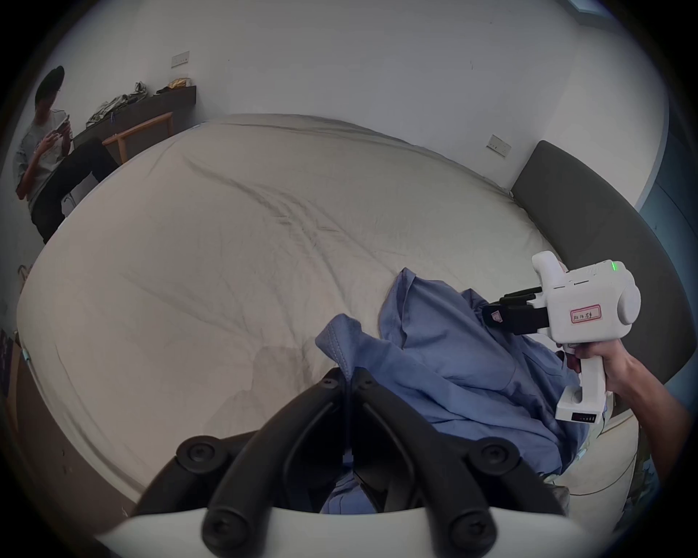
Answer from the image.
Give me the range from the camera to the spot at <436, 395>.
It's 17.5 centimetres away.
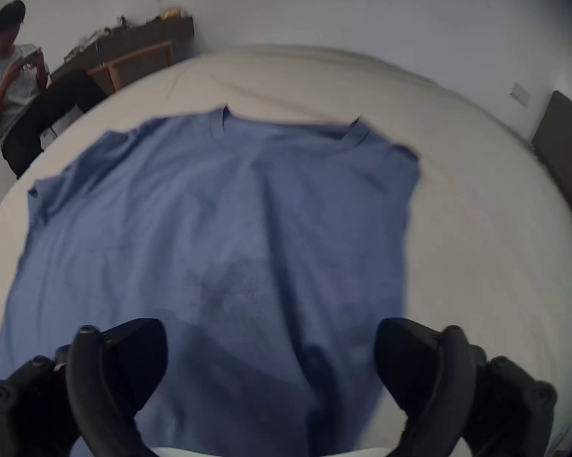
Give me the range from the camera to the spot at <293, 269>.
It's 12.7 centimetres away.
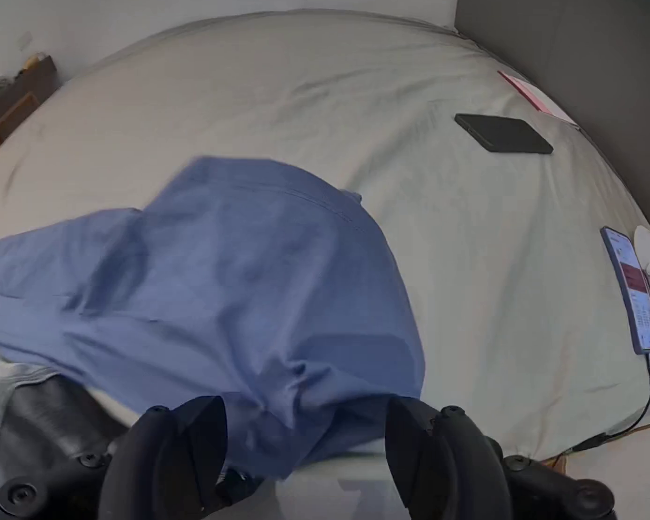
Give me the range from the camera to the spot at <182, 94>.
It's 32.7 centimetres away.
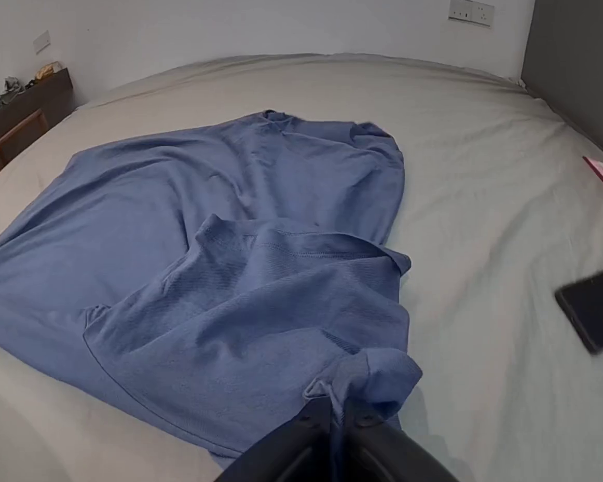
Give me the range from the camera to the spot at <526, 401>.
It's 14.7 centimetres away.
